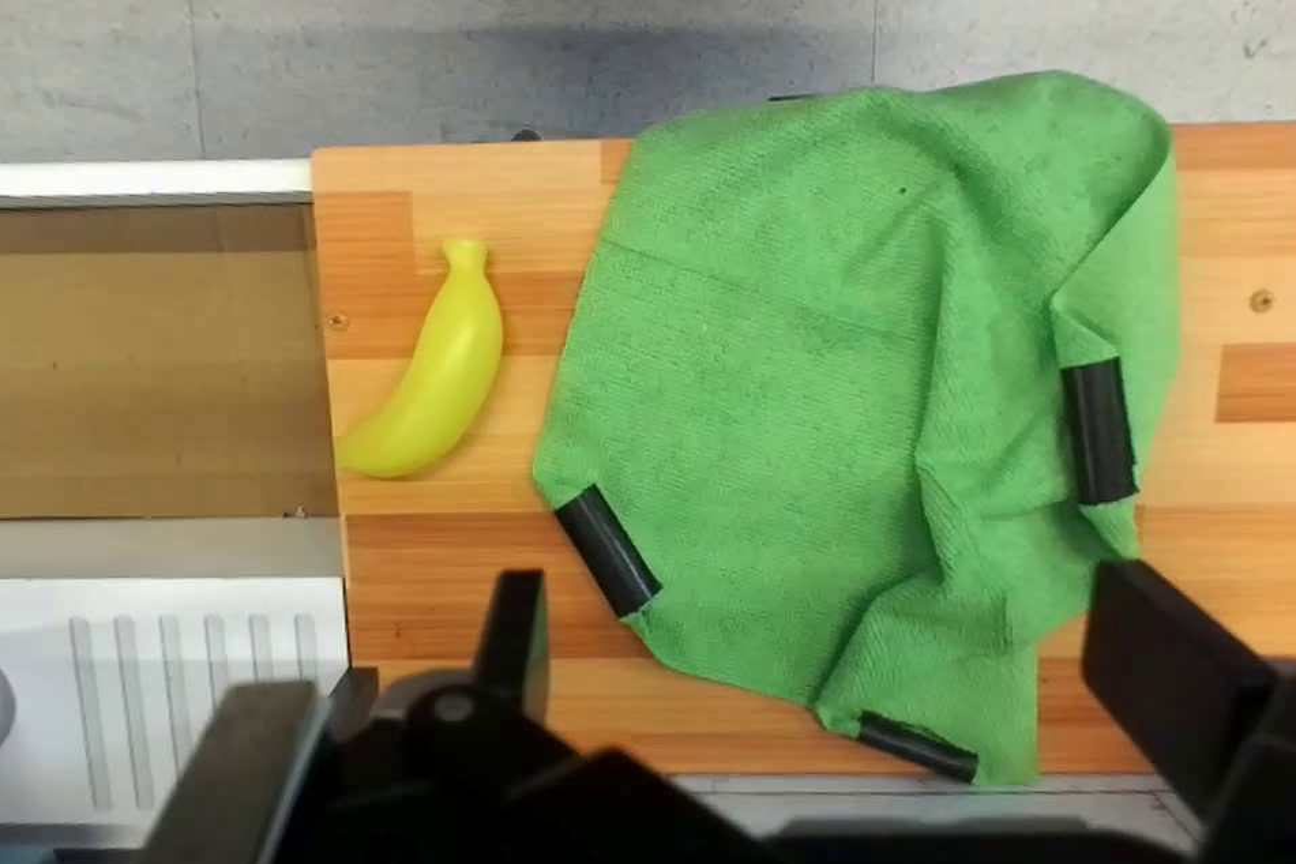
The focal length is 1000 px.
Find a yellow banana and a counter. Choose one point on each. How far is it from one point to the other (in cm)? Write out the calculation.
Yellow banana: at (435, 368), depth ≈ 34.8 cm
Counter: at (1266, 450), depth ≈ 35.9 cm
Difference in the image plane ≈ 29.8 cm
Depth difference = 35.9 - 34.8 = 1.1 cm
Total distance = √(difference in the image plane² + depth difference²) = √(29.8² + 1.1²) = 29.8 cm
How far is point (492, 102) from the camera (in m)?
0.894
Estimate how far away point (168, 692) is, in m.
0.407
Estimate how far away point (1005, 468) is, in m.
0.339
